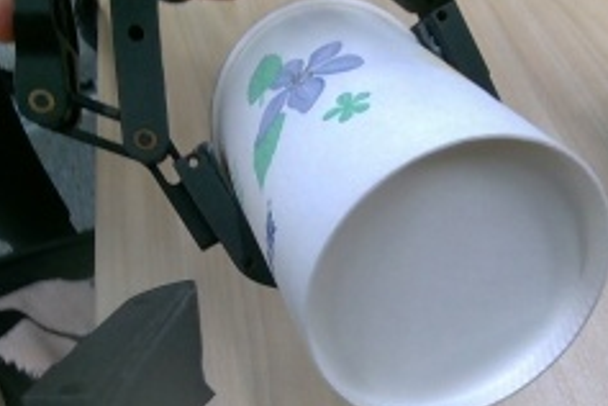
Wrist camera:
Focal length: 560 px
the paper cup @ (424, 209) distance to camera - 8.2 cm
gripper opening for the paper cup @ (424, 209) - 4.7 cm
